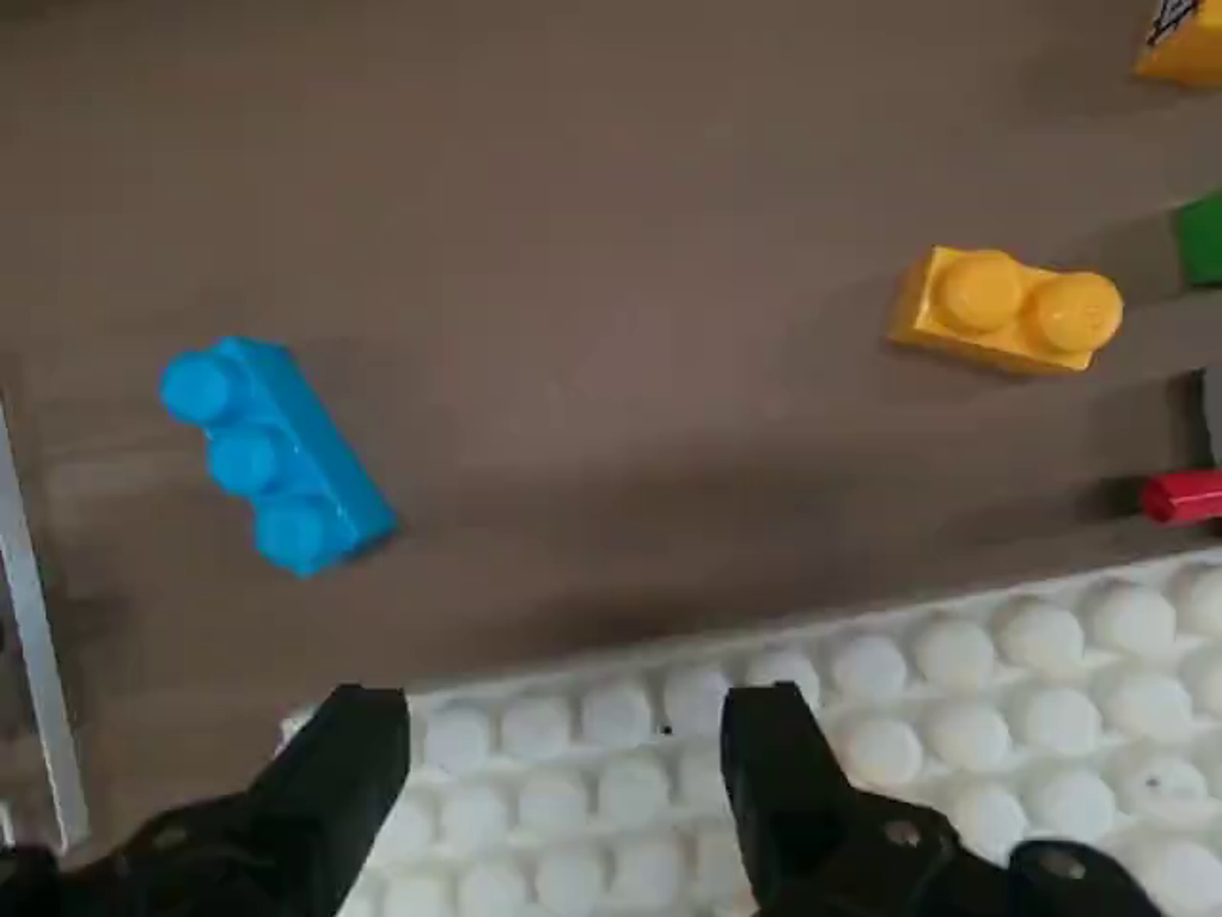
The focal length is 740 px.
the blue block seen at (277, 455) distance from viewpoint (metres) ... 0.27
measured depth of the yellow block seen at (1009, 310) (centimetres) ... 24
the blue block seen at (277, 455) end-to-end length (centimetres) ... 9
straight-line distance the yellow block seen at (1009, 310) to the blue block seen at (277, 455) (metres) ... 0.26
